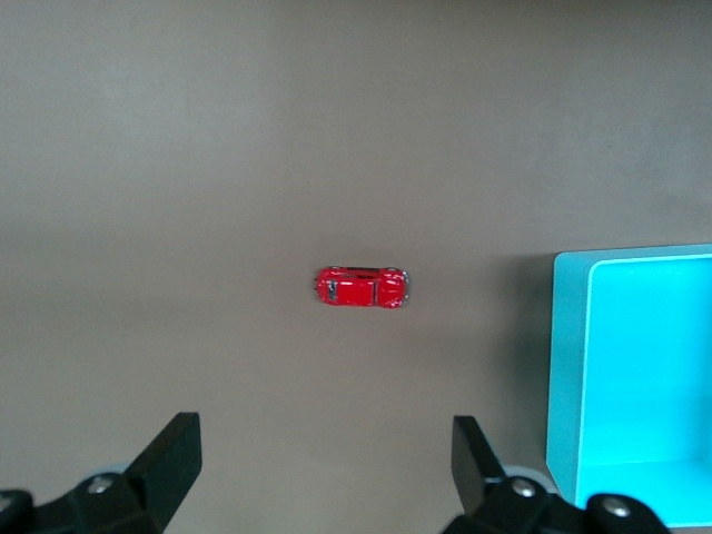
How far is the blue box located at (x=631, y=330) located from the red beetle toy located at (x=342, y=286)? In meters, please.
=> 0.374 meters
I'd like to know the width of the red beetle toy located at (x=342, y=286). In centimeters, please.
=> 4.7 centimeters
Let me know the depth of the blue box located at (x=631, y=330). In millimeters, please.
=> 544 millimeters
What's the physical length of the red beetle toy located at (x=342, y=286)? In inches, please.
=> 4.3 inches
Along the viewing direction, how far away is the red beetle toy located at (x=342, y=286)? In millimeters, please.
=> 504 millimeters
